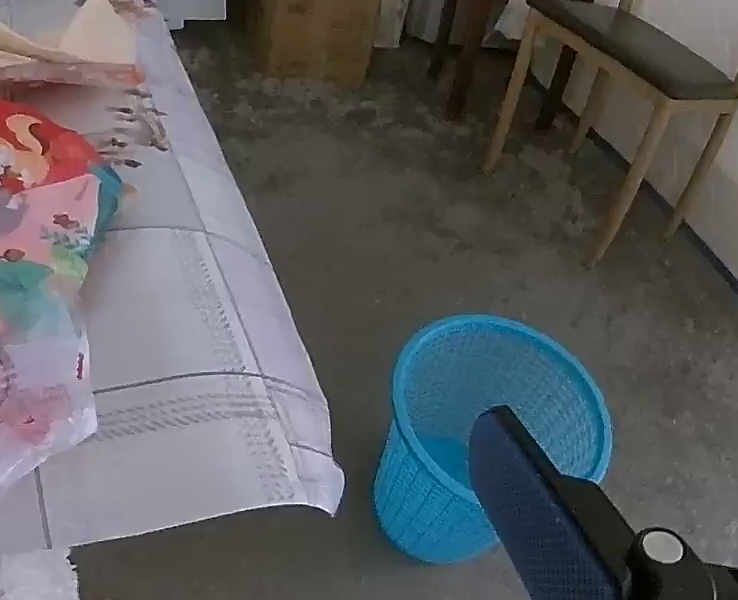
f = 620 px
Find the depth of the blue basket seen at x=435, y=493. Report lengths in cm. 57.0 cm
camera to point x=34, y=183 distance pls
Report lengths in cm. 23.4 cm
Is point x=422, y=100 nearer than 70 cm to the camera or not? No
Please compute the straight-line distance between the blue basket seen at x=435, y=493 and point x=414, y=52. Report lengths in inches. 62.1 in
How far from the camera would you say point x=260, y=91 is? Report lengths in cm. 144.5 cm
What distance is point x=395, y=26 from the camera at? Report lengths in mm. 1771 mm
